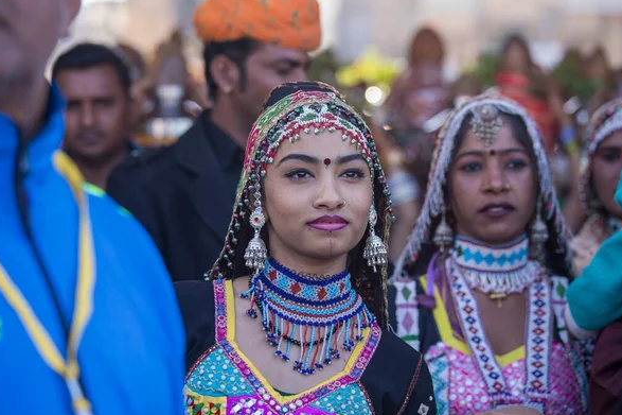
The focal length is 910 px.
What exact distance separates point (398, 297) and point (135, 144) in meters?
2.55

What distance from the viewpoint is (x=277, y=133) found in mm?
2672

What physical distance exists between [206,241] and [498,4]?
22317mm

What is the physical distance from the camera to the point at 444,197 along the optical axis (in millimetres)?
3671

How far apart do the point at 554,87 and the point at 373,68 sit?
3.68 meters

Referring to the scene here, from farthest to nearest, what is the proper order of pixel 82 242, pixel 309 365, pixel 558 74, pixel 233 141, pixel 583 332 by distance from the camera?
pixel 558 74 → pixel 233 141 → pixel 583 332 → pixel 309 365 → pixel 82 242

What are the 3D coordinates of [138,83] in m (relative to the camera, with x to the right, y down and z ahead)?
(-1.33, -0.96, 7.01)

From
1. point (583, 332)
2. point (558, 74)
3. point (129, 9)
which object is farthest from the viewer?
point (129, 9)

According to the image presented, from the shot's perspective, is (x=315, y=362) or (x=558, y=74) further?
(x=558, y=74)

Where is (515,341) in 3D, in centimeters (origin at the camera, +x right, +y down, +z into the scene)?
(76, 49, 335)

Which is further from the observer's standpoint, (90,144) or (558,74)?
(558,74)

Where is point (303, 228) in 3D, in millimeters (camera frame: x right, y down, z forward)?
(-21, 60, 2572)

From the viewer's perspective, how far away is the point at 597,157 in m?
4.34

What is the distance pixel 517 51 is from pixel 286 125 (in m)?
5.87

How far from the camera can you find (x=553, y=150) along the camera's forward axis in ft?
21.5

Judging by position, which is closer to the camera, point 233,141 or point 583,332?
point 583,332

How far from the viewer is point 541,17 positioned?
24.1m

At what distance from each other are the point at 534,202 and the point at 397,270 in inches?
25.0

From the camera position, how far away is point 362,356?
2.63m

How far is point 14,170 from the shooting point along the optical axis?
1348 mm

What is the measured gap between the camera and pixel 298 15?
4.46m

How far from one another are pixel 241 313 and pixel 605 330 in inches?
49.0

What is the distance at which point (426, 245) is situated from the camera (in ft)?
12.5
